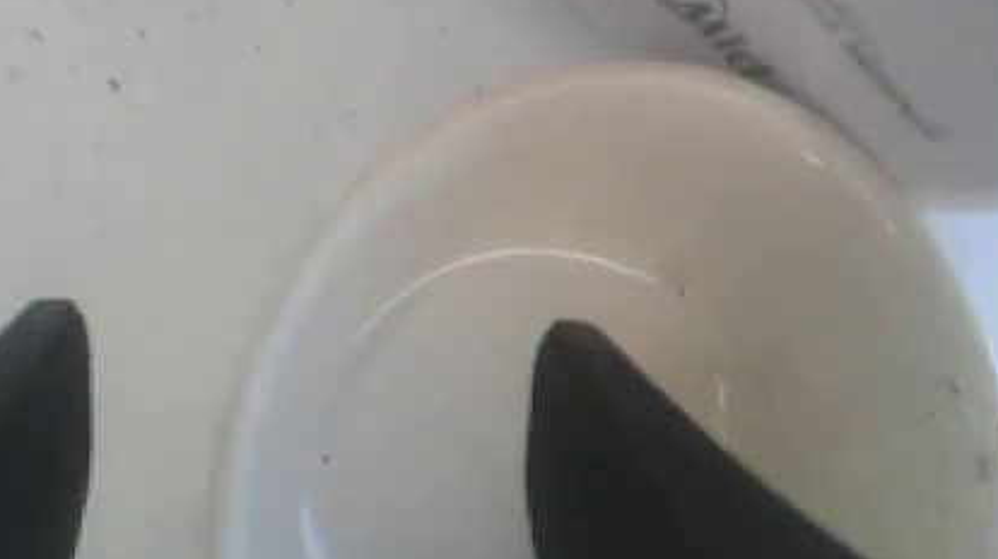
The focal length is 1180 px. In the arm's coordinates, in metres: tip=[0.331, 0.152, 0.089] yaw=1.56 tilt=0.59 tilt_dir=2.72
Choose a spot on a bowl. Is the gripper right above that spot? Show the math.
Bowl: at (770, 256)
Going straight down, the gripper lands at: (207, 420)
Offset right in the picture ≈ 0.087 m
Offset up in the picture ≈ 0.029 m
Picture right, in the arm's axes = (cos(yaw), sin(yaw)) = (cos(1.56), sin(1.56)) = (0.011, 1.000)
Picture up, in the arm's axes = (-sin(yaw), cos(yaw)) = (-1.000, 0.011)
Move = offset right × picture right + offset up × picture up = 0.087 × (0.011, 1.000) + 0.029 × (-1.000, 0.011) = (-0.028, 0.087) m
Target = tip + move = (0.331, 0.152) + (-0.028, 0.087) = (0.303, 0.239) m
Length of the move = √((-0.028)² + 0.087²) = 0.091 m
Lined up (within 0.02 m)? 0.091 ≥ 0.02, so no
